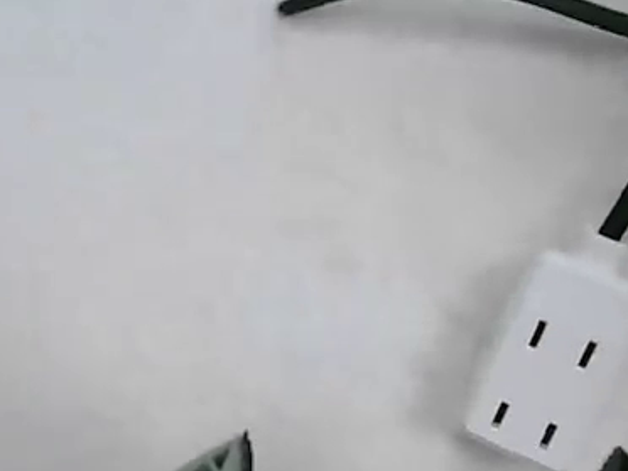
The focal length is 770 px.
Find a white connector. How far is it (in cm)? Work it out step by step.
Location: (527, 382)
Edge pixels: (520, 454), (606, 238)
Size in pixels = sqrt((606 - 520)**2 + (454 - 238)**2) = 232 px
Physical size ~ 5.2 cm
Distance = focal length * physical size / size in pixels = 770 * 5.2 / 232 = 17.3 cm
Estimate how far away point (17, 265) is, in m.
0.198
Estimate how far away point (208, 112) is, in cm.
18.1
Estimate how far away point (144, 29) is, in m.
0.179
